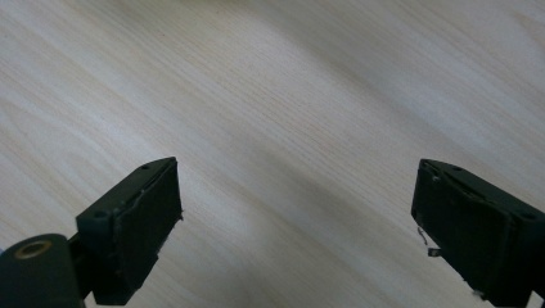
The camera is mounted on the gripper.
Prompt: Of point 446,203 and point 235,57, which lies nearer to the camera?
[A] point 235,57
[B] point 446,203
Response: [B]

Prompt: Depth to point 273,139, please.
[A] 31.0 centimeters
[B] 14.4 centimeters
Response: [B]

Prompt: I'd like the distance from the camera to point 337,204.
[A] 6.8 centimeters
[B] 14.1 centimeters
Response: [B]

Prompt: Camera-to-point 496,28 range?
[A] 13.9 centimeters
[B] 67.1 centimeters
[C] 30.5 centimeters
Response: [A]

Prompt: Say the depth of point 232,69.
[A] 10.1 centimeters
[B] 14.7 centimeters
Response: [B]

